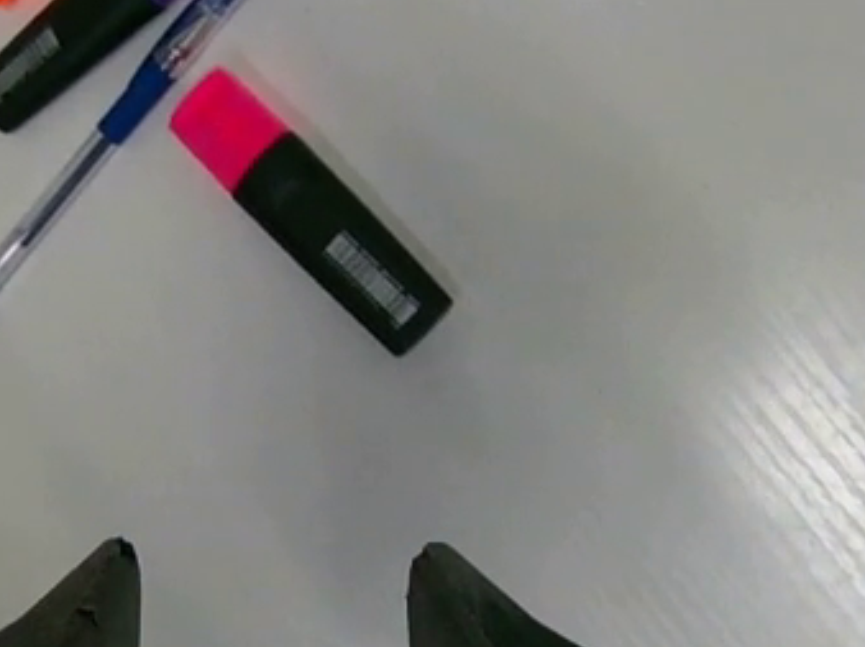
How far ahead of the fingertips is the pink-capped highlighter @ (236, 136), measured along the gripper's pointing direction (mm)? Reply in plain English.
The pink-capped highlighter @ (236, 136) lies ahead of the gripper tips, along the gripper axis, by 184 mm.

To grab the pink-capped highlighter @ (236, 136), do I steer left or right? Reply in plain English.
Relative to my fingers, the pink-capped highlighter @ (236, 136) is on my left.

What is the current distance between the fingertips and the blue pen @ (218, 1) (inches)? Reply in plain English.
Measured from the fingertips, the blue pen @ (218, 1) is 9.0 in away.

